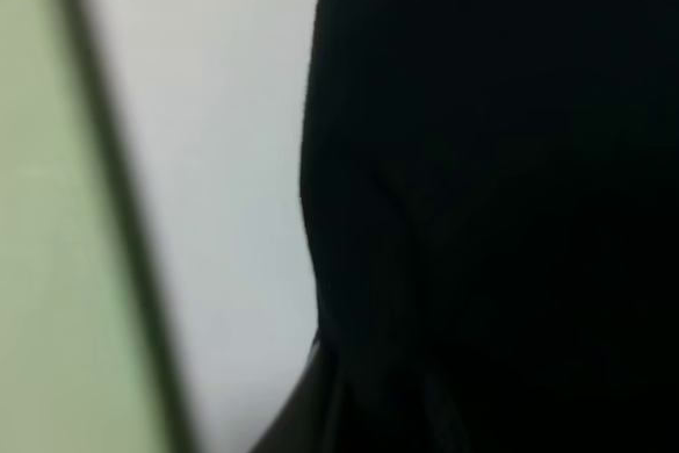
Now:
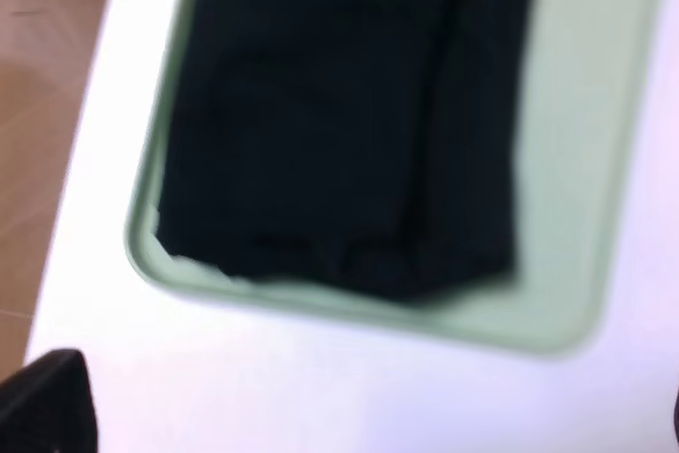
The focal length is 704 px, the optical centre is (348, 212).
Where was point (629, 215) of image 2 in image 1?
[186, 244]
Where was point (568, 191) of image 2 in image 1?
[33, 239]
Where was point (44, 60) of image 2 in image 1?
out of view
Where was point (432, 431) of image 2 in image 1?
out of view
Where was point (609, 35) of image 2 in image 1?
out of view
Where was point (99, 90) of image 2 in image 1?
out of view
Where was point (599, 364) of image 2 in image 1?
out of view
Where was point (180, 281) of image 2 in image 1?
out of view
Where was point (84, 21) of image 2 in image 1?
out of view
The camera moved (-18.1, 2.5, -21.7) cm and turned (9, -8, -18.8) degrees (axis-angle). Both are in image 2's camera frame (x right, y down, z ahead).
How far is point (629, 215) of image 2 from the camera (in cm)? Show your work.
Same point in image 1: (186, 244)
Lens distortion: small
Without the rotation = (186, 244) rotated by (-9, 8, 18.8) degrees = (264, 315)
Disparity in x = 264 - 629 = -365 px
Pixels from centre = 264 - 348 = -84 px
Depth = (focal length · move right - pixels from centre · move ahead) / disparity = (704 · (-18.1) - (-84) · (-21.7)) / (-365) = (-12742.4 - 1822.8) / (-365) = -14565.2 / (-365) = 39.9 cm
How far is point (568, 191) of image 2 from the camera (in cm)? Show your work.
Same point in image 1: (33, 239)
Lens distortion: small
Without the rotation = (33, 239) rotated by (-9, 8, 18.8) degrees = (132, 261)
Disparity in x = 132 - 568 = -436 px
Pixels from centre = 132 - 348 = -216 px
Depth = (focal length · move right - pixels from centre · move ahead) / disparity = (704 · (-18.1) - (-216) · (-21.7)) / (-436) = (-12742.4 - 4687.2) / (-436) = -17429.6 / (-436) = 40.0 cm
